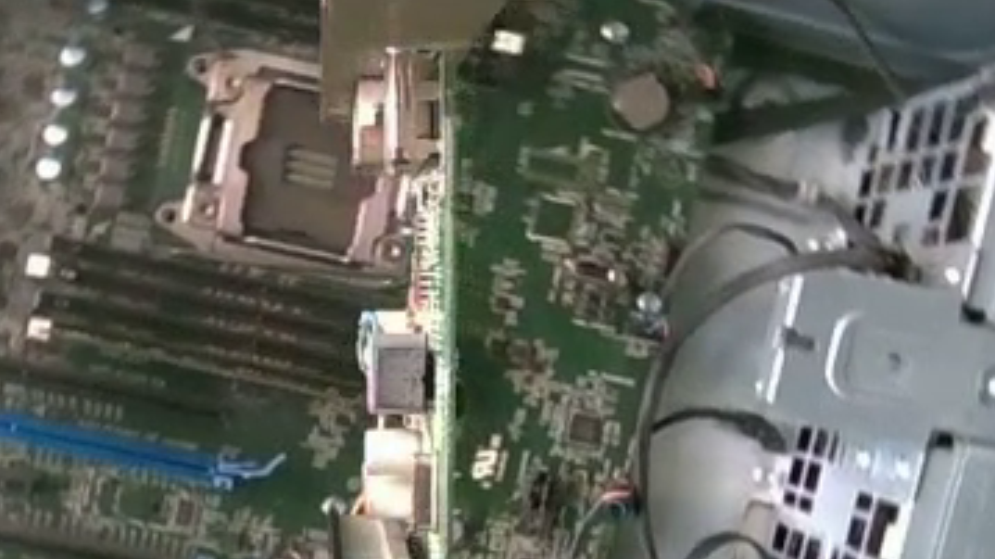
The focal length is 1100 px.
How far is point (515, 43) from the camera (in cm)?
38.5
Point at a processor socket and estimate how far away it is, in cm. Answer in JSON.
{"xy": [279, 196], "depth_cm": 40.2}
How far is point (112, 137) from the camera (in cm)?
39.5
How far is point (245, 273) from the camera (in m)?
0.403
